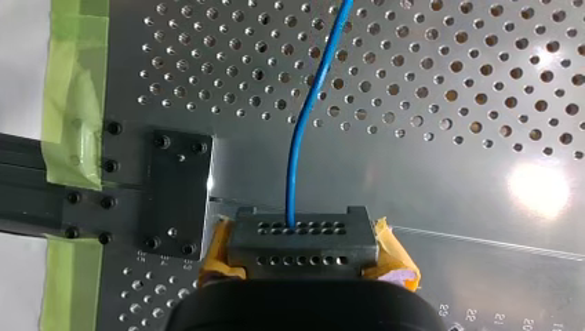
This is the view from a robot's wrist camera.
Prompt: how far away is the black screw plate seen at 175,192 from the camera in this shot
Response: about 12.8 inches

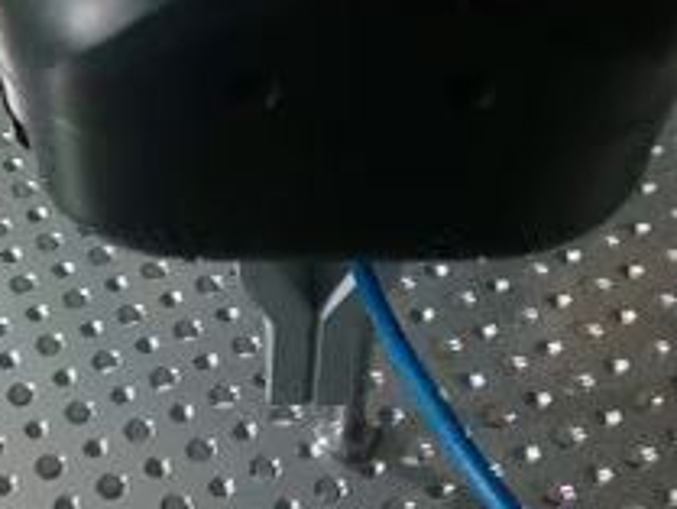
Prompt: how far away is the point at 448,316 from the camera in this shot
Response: about 12.7 inches

